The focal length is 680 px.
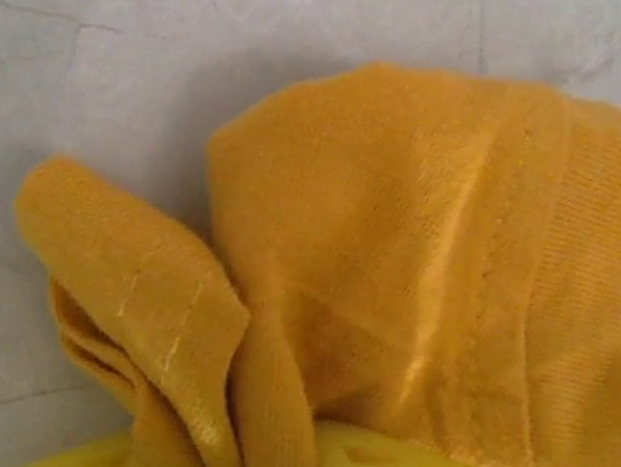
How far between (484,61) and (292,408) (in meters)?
0.055

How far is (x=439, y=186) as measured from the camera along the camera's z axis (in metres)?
0.084

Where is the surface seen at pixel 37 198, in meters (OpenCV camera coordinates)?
(-0.030, -0.004, 0.072)

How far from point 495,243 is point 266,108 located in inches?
1.33

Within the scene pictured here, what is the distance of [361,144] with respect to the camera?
84 millimetres

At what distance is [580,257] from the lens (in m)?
0.093

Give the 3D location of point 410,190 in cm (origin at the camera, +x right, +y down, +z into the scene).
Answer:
(1.2, -0.5, 8.3)

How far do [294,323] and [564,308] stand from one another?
3.6 cm

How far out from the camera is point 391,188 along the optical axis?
83mm

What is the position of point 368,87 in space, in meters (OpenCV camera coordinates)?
(0.007, -0.018, 0.084)

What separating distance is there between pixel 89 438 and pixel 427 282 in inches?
1.85

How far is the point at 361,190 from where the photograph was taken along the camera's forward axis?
0.083 meters

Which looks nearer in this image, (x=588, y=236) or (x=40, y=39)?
(x=40, y=39)

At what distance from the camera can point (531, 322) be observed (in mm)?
92

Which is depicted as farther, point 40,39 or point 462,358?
point 462,358

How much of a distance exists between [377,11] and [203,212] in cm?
3.4

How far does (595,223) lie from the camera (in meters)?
0.094

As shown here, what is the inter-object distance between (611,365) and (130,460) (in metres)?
0.063

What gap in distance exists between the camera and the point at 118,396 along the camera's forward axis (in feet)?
0.259

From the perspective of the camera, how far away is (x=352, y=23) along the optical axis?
8.6 centimetres
